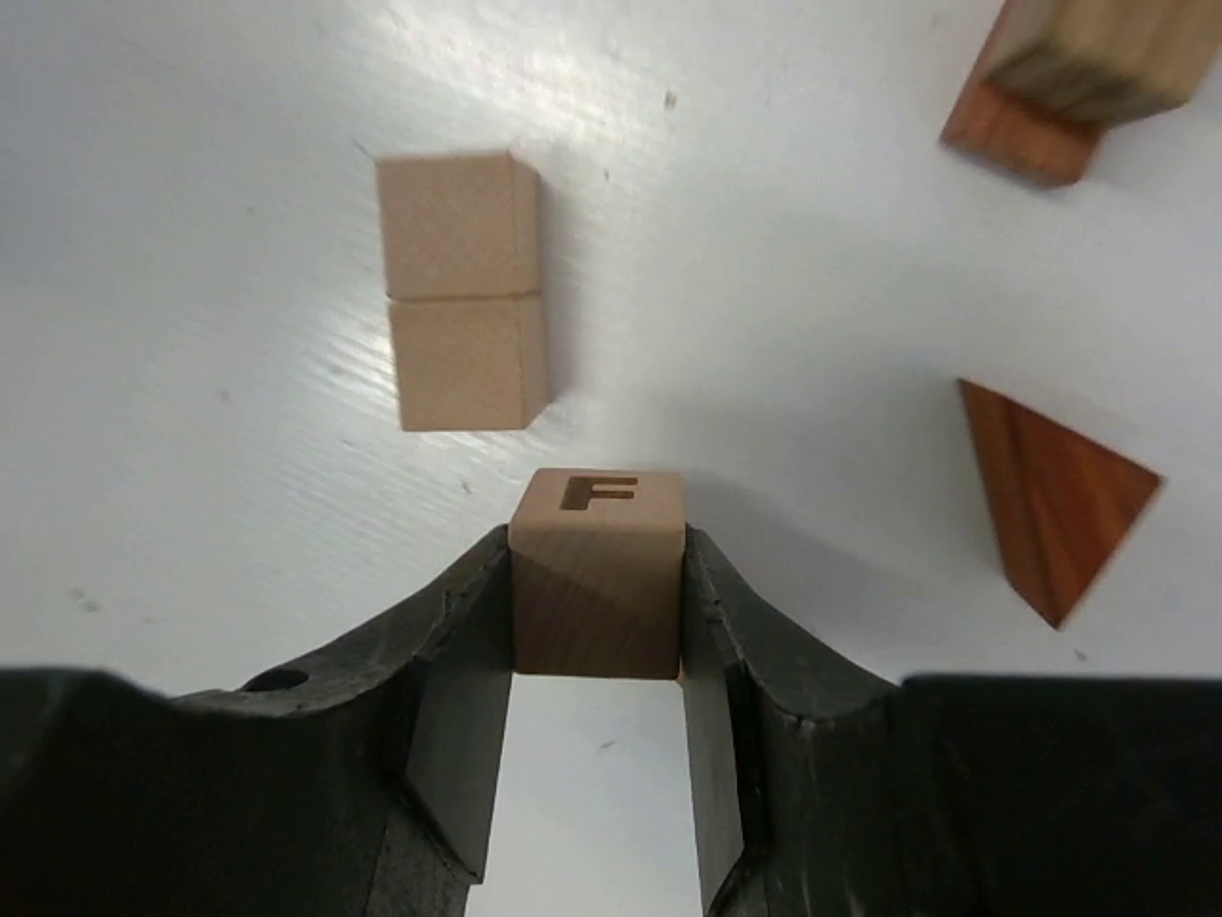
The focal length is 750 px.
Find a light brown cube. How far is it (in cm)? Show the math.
Location: (468, 358)
Edge pixels: (396, 368), (544, 362)
Span in pixels = sqrt((544 - 396)^2 + (368 - 362)^2) = 148 px
Physical span: about 3.5 cm
Depth = focal length * physical span / span in pixels = 750 * 3.5 / 148 = 17.7 cm
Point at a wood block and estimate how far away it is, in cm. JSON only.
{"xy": [596, 535], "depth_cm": 12.5}
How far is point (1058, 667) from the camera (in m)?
0.208
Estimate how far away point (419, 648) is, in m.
0.088
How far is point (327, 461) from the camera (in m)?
0.209
